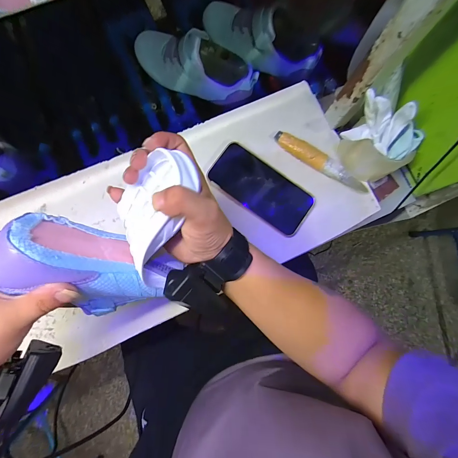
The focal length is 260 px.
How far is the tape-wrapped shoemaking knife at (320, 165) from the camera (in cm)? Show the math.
Edge pixels: (275, 133), (367, 191)
Physical span across the line of sight ≈ 17.2 cm
Span in pixels = √((367 − 275)² + (191 − 133)²) = 109 px
Depth = focal length × physical span / span in pixels = 260 × 17.2 / 109 = 41.0 cm
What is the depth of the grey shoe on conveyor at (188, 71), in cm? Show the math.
Edge pixels: (134, 44), (256, 81)
Physical span across the line of sight ≈ 22.1 cm
Span in pixels = √((256 − 134)² + (81 − 44)²) = 127 px
Depth = focal length × physical span / span in pixels = 260 × 22.1 / 127 = 45.2 cm
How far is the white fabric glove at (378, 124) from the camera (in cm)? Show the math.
Edge pixels: (340, 133), (424, 136)
Physical span across the line of sight ≈ 11.3 cm
Span in pixels = √((424 − 340)² + (136 − 133)²) = 84 px
Depth = focal length × physical span / span in pixels = 260 × 11.3 / 84 = 35.0 cm
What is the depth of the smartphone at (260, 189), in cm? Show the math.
Edge pixels: (217, 158), (303, 220)
Physical span across the line of sight ≈ 16.6 cm
Span in pixels = √((303 − 217)² + (220 − 158)²) = 106 px
Depth = focal length × physical span / span in pixels = 260 × 16.6 / 106 = 40.7 cm
